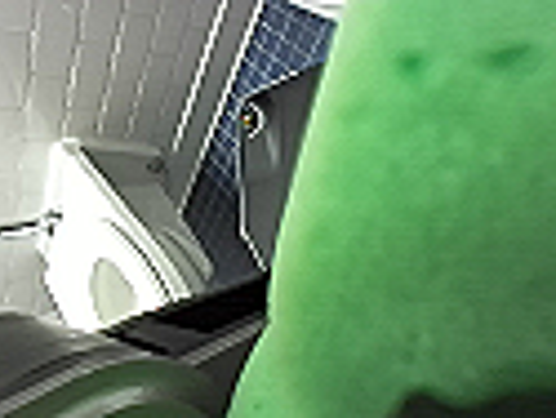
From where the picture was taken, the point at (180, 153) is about 1188 millimeters away.
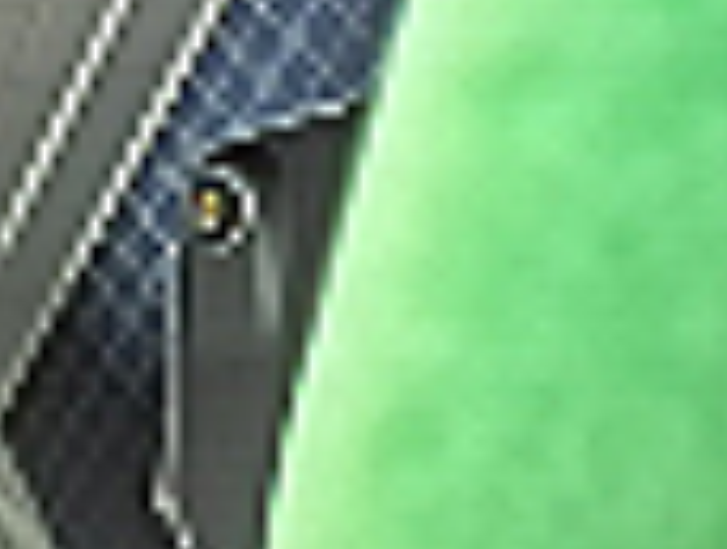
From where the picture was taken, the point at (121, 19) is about 1115 millimeters away.
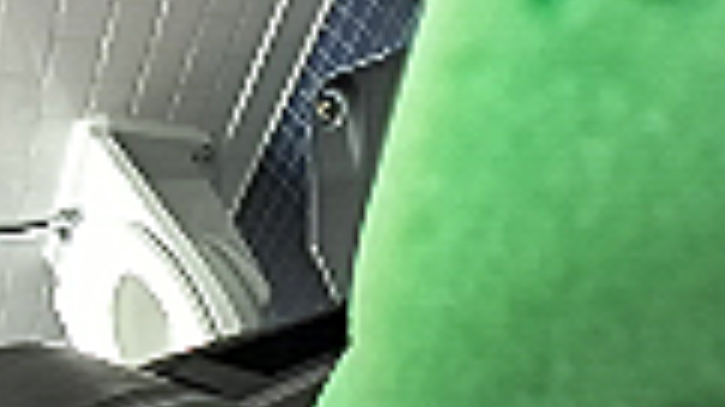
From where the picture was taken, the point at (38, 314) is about 1242 millimeters away.
